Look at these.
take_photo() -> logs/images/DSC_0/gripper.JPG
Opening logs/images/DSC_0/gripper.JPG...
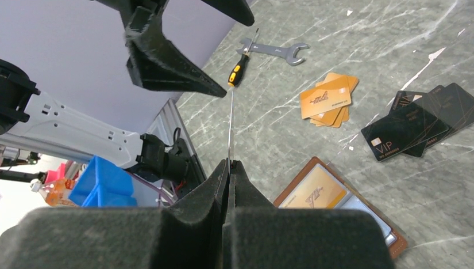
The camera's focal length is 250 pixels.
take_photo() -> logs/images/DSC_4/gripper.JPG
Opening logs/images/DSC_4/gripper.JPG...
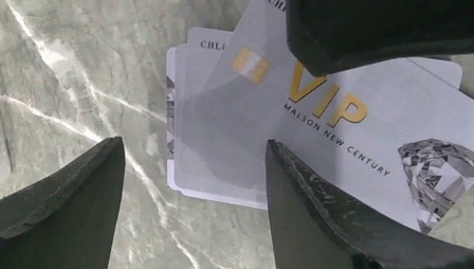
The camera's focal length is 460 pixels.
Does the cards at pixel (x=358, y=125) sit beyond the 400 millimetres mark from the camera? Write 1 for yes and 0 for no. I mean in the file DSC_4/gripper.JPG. 0
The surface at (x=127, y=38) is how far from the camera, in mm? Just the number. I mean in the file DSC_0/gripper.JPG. 151
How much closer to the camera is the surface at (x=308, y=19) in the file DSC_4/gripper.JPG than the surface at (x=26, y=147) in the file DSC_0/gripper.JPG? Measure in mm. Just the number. 476
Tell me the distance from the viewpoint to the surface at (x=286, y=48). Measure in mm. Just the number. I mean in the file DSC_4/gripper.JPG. 150
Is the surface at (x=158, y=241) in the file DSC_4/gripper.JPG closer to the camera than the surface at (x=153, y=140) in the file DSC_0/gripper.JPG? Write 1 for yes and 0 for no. 1
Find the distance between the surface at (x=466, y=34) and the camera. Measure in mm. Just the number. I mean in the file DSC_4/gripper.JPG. 78
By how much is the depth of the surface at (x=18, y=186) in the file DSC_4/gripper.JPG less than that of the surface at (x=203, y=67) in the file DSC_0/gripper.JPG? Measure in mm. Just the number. 539
